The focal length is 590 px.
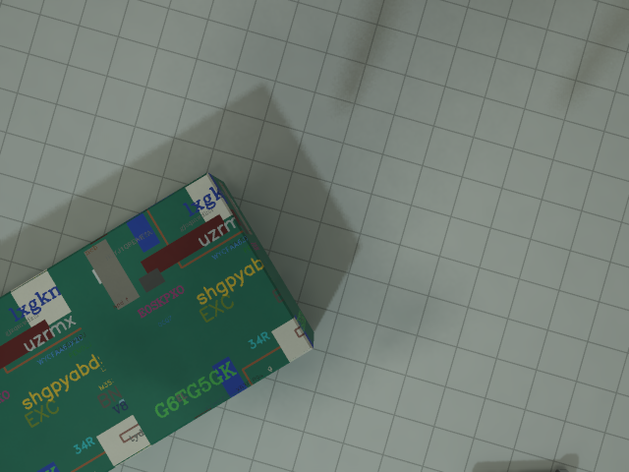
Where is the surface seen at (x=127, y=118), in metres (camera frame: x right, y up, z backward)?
(-0.082, 0.052, -0.258)

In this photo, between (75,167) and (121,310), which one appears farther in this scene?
(75,167)

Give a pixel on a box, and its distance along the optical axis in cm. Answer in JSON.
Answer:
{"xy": [141, 334], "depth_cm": 21.9}

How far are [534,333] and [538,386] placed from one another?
0.91 inches

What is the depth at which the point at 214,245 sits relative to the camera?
0.219 meters

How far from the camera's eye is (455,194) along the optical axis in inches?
10.10

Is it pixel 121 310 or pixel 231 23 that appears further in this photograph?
pixel 231 23

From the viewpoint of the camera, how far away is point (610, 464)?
25.5 centimetres

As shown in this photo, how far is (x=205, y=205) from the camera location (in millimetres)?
219

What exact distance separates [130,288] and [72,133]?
0.085 m

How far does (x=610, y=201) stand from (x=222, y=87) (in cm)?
17.7

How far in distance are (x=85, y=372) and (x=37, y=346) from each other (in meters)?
0.020

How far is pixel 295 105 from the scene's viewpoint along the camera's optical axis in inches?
10.13

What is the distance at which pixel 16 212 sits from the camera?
0.258 metres

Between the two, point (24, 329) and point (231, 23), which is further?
point (231, 23)

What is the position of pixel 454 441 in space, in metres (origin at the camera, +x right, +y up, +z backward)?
(0.061, -0.089, -0.256)

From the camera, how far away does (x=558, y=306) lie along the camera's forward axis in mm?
256

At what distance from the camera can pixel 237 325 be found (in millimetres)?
218
